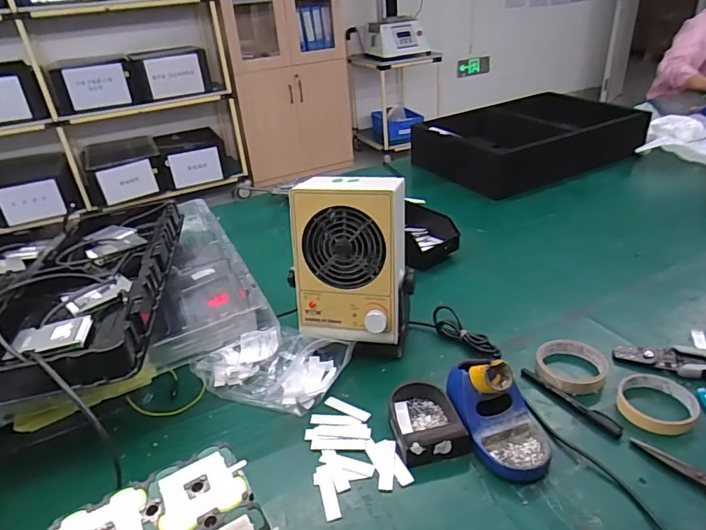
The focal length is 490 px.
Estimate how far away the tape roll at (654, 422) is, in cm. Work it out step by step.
Endpoints: (616, 391), (698, 418)
Actual span ≈ 10.5 cm
Apparent span = √((698 − 616)² + (418 − 391)²) = 86 px
Depth = focal length × actual span ÷ apparent span = 490 × 10.5 ÷ 86 = 59.8 cm
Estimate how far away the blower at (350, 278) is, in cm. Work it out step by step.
Endpoints: (384, 177), (386, 354)
Actual span ≈ 25.1 cm
Apparent span = √((386 − 384)² + (354 − 177)²) = 177 px
Depth = focal length × actual span ÷ apparent span = 490 × 25.1 ÷ 177 = 69.5 cm
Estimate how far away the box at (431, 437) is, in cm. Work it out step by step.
Endpoints: (415, 382), (438, 460)
Actual span ≈ 9.9 cm
Apparent span = √((438 − 415)² + (460 − 382)²) = 81 px
Depth = focal length × actual span ÷ apparent span = 490 × 9.9 ÷ 81 = 59.9 cm
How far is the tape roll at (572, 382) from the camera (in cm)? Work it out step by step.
Endpoints: (535, 367), (608, 367)
Actual span ≈ 9.8 cm
Apparent span = 608 − 535 = 73 px
Depth = focal length × actual span ÷ apparent span = 490 × 9.8 ÷ 73 = 65.8 cm
